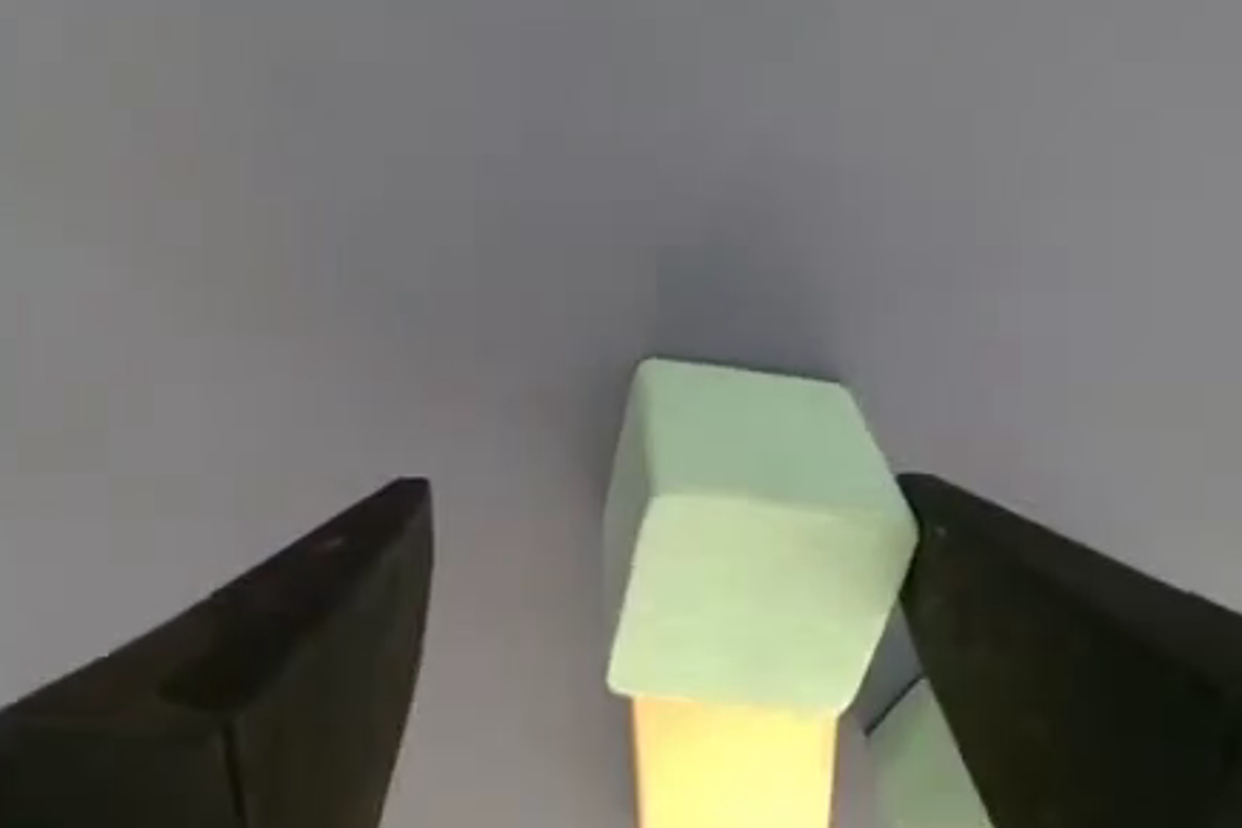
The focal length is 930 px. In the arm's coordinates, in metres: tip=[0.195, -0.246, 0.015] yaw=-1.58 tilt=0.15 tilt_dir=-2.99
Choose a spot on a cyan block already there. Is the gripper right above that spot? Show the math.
Cyan block already there: pixel (758, 523)
Where the gripper would land: (658, 518)
Error right in the picture ≈ 0.008 m
Error up in the picture ≈ 0.009 m
Picture right, in the arm's axes = (cos(yaw), sin(yaw)) = (cos(-1.58), sin(-1.58)) = (-0.009, -1.000)
Picture up, in the arm's axes = (-sin(yaw), cos(yaw)) = (1.000, -0.009)
Move = error right * picture right + error up * picture up = 0.008 * (-0.009, -1.000) + 0.009 * (1.000, -0.009) = (0.009, -0.008) m
Goal = tip + move = (0.195, -0.246) + (0.009, -0.008) = (0.204, -0.254) m
Distance to move = sqrt(0.009^2 + (-0.008)^2) = 0.012 m
Lined up (within 0.02 m)? 0.012 < 0.02, so yes
